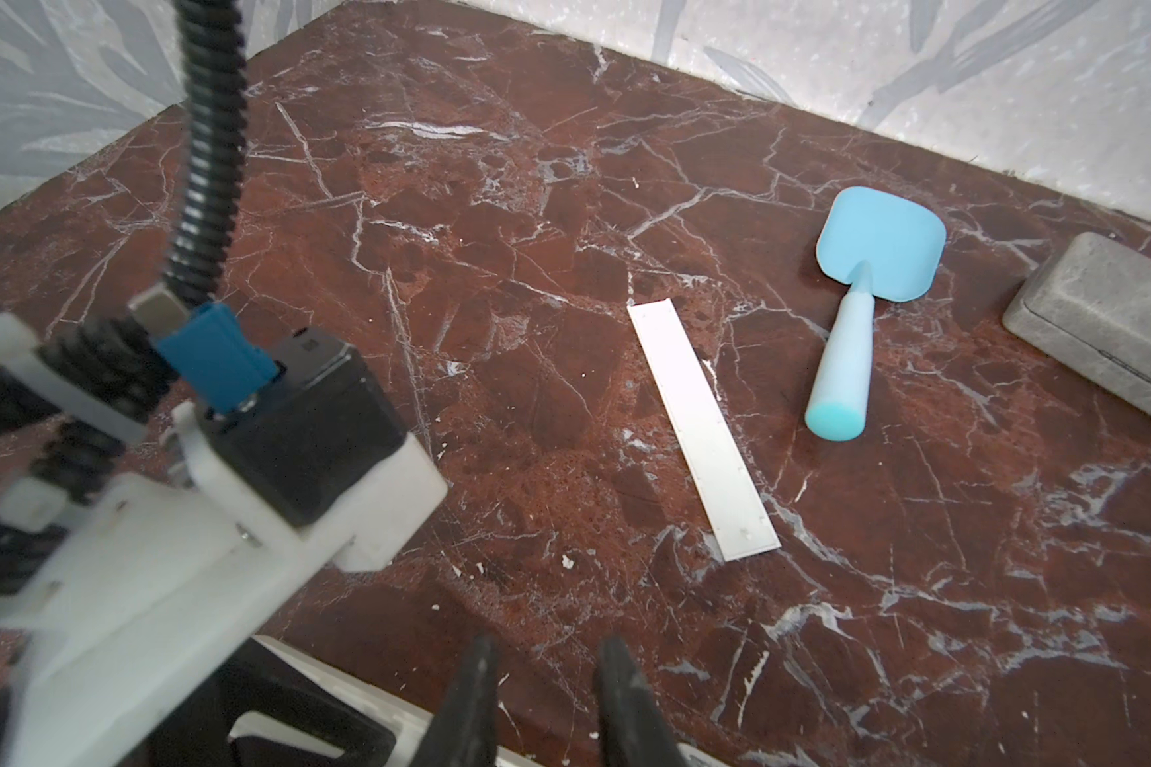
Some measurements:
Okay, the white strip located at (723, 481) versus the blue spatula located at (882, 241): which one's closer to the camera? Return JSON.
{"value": "white strip"}

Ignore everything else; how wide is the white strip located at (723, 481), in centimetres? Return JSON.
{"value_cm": 2.8}

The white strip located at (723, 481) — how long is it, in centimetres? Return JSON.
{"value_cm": 14.9}

